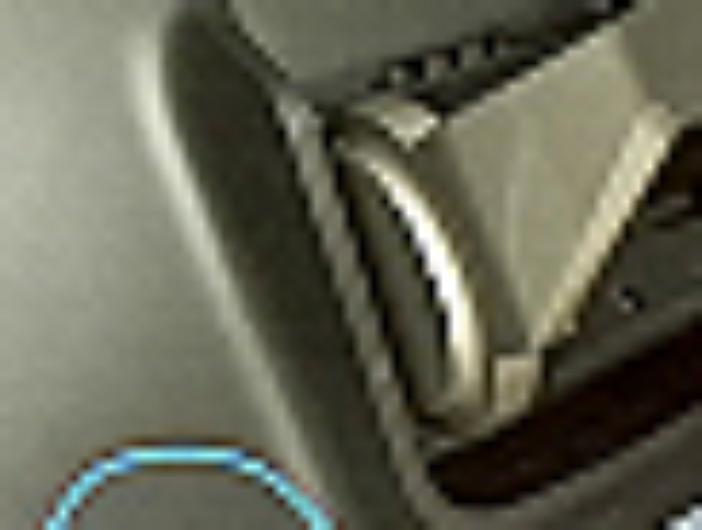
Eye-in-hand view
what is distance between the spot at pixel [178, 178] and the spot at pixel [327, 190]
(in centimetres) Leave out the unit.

5.9

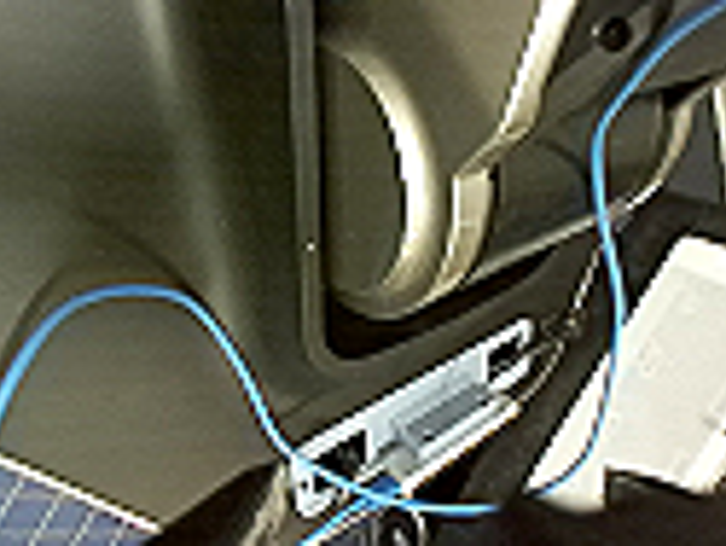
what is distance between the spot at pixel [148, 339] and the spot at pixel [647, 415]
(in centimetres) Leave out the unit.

83.9

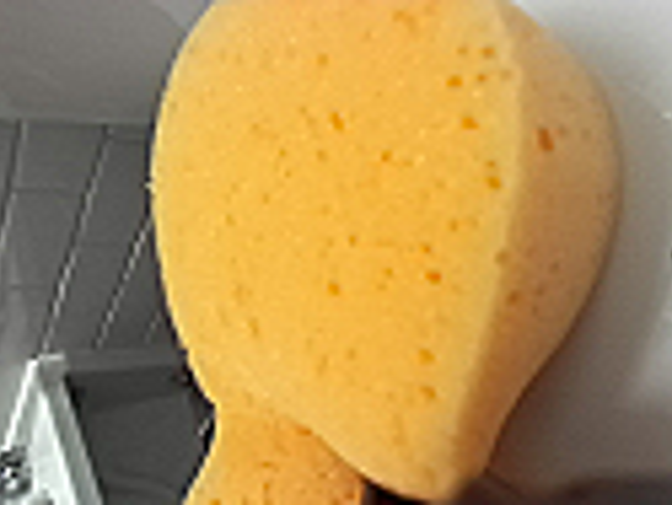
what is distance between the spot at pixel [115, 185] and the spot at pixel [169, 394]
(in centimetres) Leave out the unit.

49.5

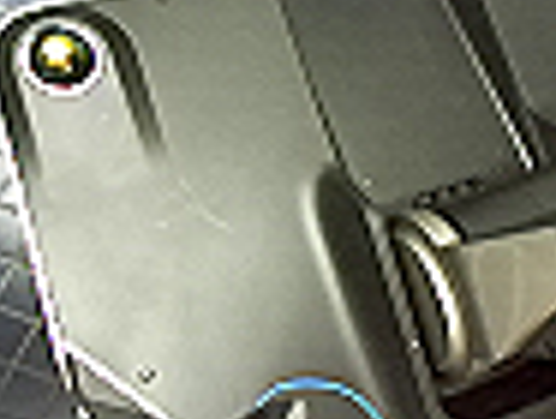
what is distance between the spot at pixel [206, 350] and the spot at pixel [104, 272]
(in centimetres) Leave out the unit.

8.6

